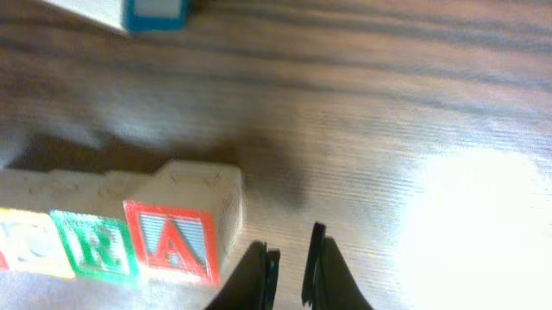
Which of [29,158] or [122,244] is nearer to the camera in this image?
[122,244]

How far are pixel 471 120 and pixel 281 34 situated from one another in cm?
6.5

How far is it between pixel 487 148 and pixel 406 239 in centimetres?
4.3

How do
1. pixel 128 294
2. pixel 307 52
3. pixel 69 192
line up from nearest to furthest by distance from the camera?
pixel 307 52 < pixel 69 192 < pixel 128 294

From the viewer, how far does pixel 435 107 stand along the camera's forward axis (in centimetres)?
8.7

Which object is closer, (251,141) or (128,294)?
(251,141)

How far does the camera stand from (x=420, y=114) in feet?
0.290

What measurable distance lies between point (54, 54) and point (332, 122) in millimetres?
107

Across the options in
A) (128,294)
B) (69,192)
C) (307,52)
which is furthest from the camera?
(128,294)

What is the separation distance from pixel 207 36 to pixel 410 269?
4.59 inches

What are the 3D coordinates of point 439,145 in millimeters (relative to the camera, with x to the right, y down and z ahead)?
(54, -3, 91)

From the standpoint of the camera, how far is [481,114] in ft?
0.279

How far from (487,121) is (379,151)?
0.033 meters

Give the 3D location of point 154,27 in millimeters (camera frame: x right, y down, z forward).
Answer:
(-32, -34, 74)

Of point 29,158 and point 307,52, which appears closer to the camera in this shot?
point 307,52

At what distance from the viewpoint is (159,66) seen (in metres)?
0.099

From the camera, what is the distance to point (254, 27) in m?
0.088

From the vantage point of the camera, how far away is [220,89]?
0.321 feet

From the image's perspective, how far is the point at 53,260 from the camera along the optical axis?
0.343 ft

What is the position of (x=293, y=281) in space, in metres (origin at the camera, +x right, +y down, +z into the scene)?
(0.005, 0.029, 0.064)

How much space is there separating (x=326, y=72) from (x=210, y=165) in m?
0.056

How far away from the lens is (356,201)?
0.344 feet

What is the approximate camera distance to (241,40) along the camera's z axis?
0.295ft
